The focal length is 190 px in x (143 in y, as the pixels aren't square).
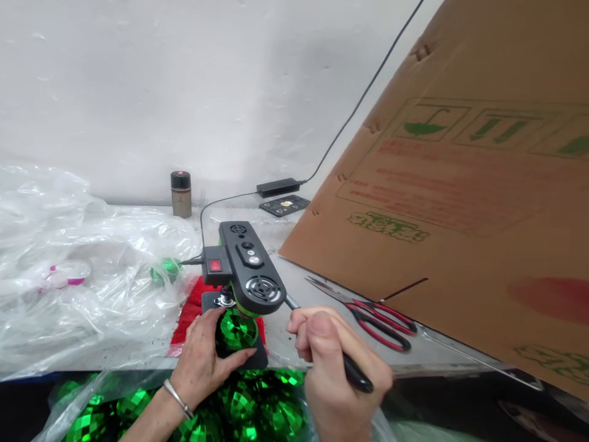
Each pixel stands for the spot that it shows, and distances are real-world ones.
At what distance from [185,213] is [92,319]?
0.442 m

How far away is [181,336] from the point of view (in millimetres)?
294

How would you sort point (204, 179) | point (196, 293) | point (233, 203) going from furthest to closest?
point (204, 179), point (233, 203), point (196, 293)

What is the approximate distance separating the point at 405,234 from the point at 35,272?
0.670 meters

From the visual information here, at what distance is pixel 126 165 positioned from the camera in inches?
19.10

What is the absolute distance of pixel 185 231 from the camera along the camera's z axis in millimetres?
395

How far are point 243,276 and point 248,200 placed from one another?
41.4 cm

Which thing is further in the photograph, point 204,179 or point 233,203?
point 204,179

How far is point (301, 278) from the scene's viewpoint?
0.525 m

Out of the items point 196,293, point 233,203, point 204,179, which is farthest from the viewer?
point 204,179

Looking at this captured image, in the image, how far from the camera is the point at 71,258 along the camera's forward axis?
0.292 meters

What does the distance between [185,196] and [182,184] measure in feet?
0.192

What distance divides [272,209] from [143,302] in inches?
16.38

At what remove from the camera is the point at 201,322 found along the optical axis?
0.906 ft

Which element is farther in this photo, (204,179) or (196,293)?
(204,179)

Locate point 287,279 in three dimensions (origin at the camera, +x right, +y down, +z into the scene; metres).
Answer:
(-0.017, 0.189, 0.505)

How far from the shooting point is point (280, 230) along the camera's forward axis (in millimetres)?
542

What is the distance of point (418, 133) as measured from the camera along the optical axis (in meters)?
0.339

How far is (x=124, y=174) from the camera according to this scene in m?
0.501

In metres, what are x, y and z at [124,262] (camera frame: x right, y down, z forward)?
(-0.398, 0.141, 0.360)

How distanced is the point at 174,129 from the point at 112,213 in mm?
396

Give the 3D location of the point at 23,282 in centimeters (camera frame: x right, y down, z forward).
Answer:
(-44.0, 14.3, 17.6)
